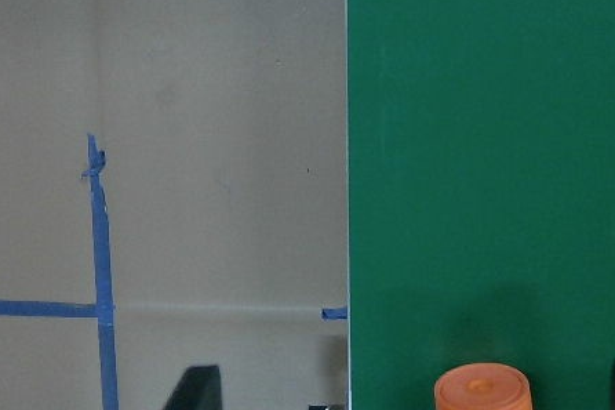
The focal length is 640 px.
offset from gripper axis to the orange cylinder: 0.040 m right and 0.066 m down
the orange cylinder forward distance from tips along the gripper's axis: 0.120 m
